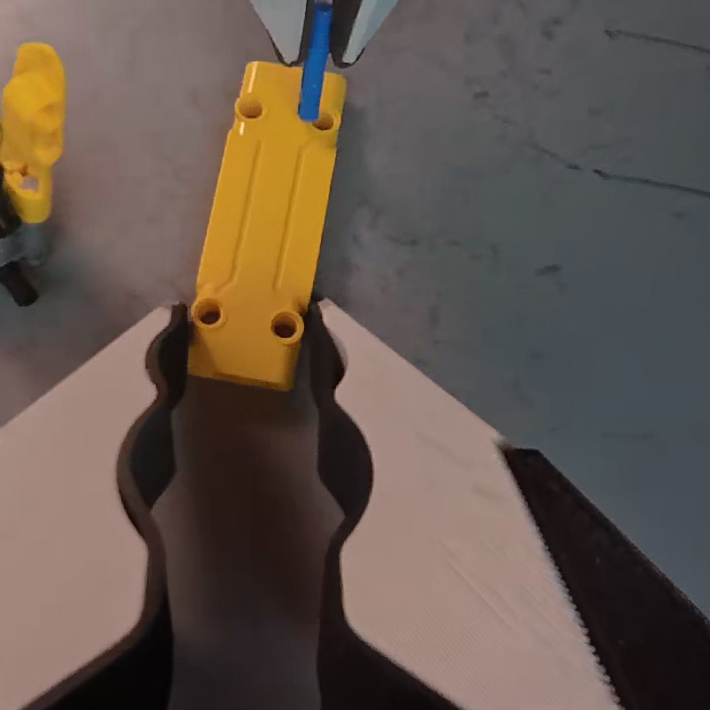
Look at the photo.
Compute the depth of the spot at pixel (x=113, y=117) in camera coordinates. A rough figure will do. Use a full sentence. Seen from the camera, the spot at pixel (x=113, y=117) lies at a depth of 16 cm.
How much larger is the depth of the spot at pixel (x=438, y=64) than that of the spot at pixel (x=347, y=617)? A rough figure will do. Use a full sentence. Taking the spot at pixel (x=347, y=617) as the reference, the spot at pixel (x=438, y=64) is farther away by 10 cm.
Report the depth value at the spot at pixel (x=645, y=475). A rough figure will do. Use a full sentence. Relative to the camera, the spot at pixel (x=645, y=475) sits at a depth of 16 cm.
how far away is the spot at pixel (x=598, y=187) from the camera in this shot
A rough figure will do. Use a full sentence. The camera sees the spot at pixel (x=598, y=187) at a depth of 17 cm.
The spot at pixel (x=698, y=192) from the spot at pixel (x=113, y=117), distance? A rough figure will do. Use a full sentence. Going straight from the spot at pixel (x=698, y=192) to the spot at pixel (x=113, y=117) covers 13 cm.
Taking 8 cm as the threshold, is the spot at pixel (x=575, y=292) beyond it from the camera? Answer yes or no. yes
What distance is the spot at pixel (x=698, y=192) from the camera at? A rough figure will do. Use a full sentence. The spot at pixel (x=698, y=192) sits 17 cm from the camera.
